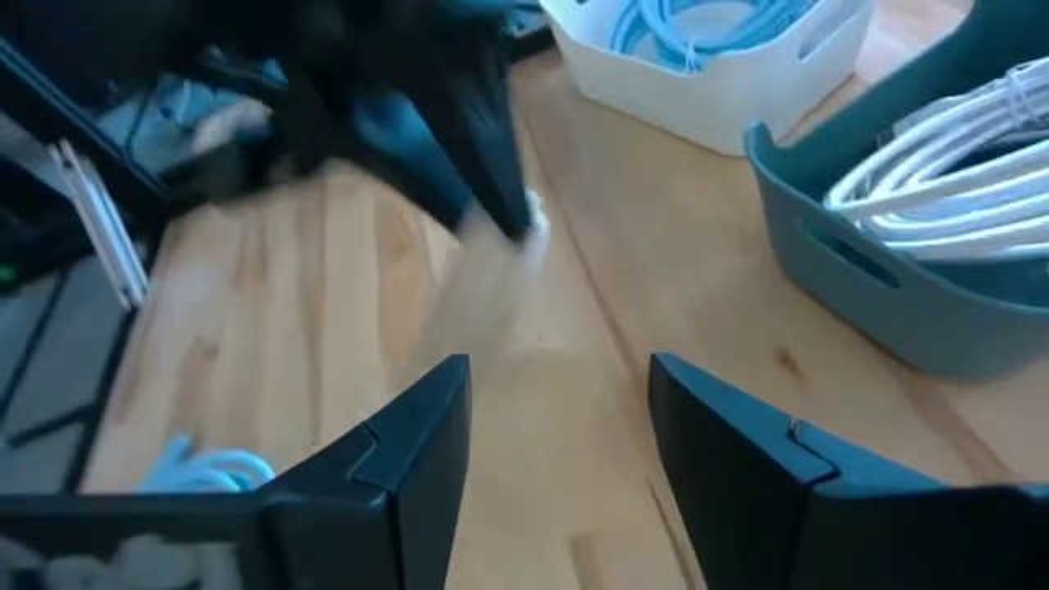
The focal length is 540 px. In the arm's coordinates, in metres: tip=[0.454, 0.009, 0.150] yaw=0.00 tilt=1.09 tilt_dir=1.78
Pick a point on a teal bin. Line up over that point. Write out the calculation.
Teal bin: at (956, 317)
Spot straight below the gripper: (685, 558)
Error right in the image: about 0.113 m
Error up in the image: about 0.056 m
Image right, in the arm's axes = (cos(yaw), sin(yaw)) = (cos(0.00), sin(0.00)) = (1.000, 0.000)
Image up, in the arm's axes = (-sin(yaw), cos(yaw)) = (0.000, 1.000)
Move = error right * image right + error up * image up = 0.113 * (1.000, 0.000) + 0.056 * (0.000, 1.000) = (0.113, 0.056) m
Target = tip + move = (0.454, 0.009) + (0.113, 0.056) = (0.567, 0.065) m
Distance to move = sqrt(0.113^2 + 0.056^2) = 0.126 m
Lined up before moving (within 0.02 m)? 0.126 >= 0.02, so no
